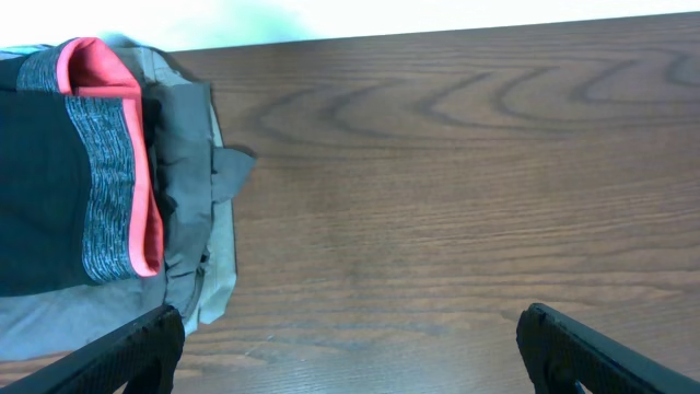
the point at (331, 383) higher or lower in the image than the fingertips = lower
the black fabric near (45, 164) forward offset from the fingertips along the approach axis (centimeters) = 18.4
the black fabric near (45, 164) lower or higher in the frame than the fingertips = higher
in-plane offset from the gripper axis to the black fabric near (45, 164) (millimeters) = left: 238, down: 25
